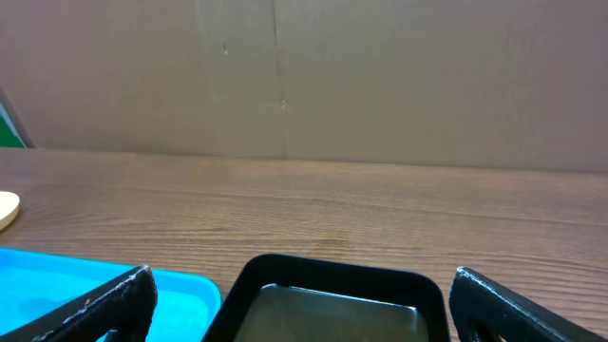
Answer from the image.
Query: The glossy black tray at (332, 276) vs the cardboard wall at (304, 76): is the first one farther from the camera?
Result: no
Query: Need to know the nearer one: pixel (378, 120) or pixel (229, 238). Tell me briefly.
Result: Closer: pixel (229, 238)
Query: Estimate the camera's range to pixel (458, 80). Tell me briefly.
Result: Roughly 53.2 centimeters from the viewpoint.
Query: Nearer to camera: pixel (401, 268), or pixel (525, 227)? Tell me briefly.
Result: Pixel (401, 268) is closer to the camera.
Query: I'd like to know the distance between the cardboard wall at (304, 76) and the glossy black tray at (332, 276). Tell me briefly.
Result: My estimate is 39.0 centimeters.
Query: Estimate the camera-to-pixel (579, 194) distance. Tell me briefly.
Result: Roughly 48.7 centimeters from the viewpoint.
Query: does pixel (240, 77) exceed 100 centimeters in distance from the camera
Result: no
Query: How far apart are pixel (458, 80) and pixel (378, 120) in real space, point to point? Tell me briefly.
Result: Just about 15.0 centimeters.
